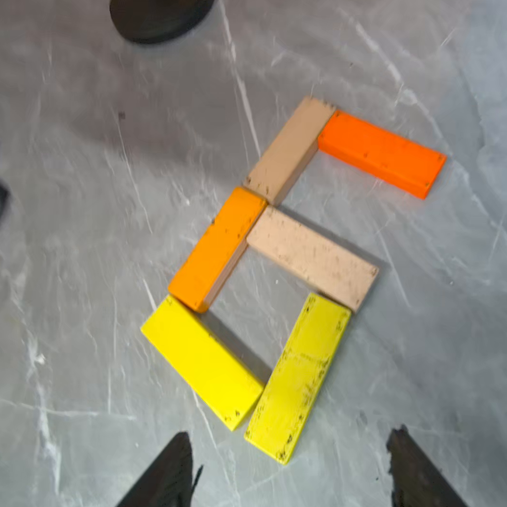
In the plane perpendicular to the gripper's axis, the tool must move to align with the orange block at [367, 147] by 53 mm right and 55 mm up.
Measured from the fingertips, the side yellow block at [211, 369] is 118 mm away.
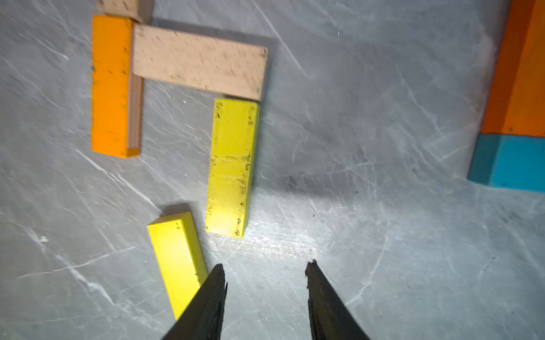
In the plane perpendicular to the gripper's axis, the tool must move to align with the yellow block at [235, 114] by 21 mm left and 60 mm up.
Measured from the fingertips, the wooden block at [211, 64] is 120 mm away.
